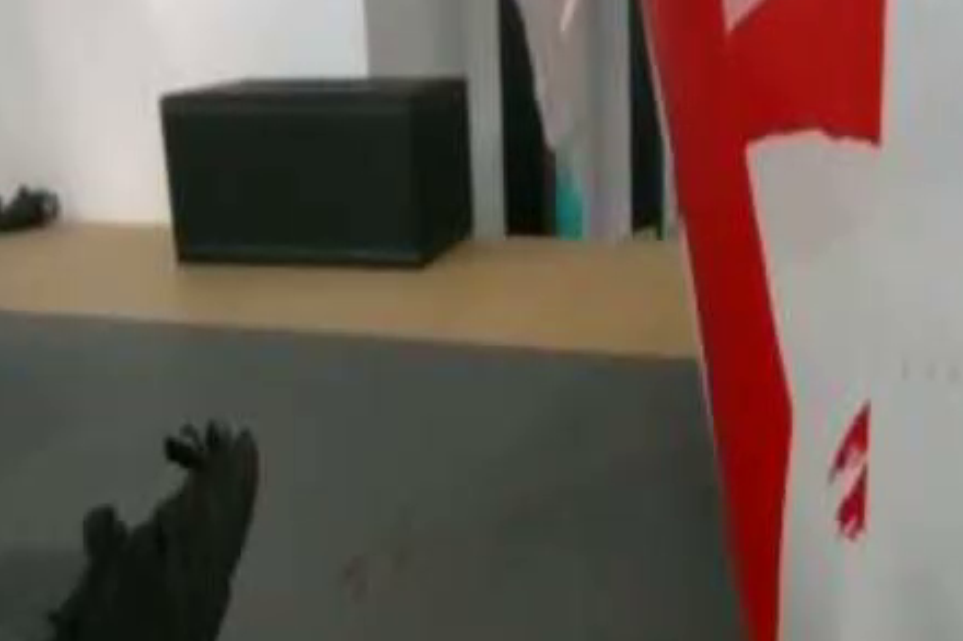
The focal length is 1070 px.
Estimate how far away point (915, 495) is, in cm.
23.9
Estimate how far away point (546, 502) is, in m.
0.474
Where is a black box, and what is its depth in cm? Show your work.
Position in the image: (292, 169)
Edge pixels: (169, 172), (469, 172)
Apparent size = 469 − 169 = 300 px
Actual size ≈ 22.4 cm
Depth = focal length × actual size ÷ apparent size = 1070 × 22.4 ÷ 300 = 79.9 cm
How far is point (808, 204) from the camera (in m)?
0.234
